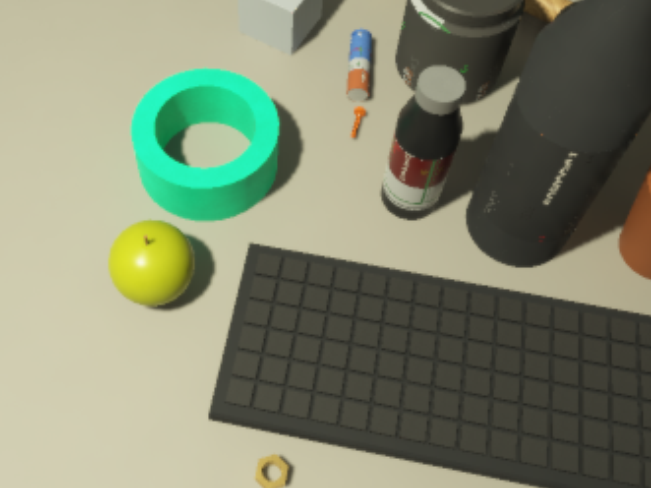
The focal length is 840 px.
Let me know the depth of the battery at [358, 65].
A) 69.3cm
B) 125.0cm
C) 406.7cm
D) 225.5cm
A)
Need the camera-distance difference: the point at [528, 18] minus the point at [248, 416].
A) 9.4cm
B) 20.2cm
B)
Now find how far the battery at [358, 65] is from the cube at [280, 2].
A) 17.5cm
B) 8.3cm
B)
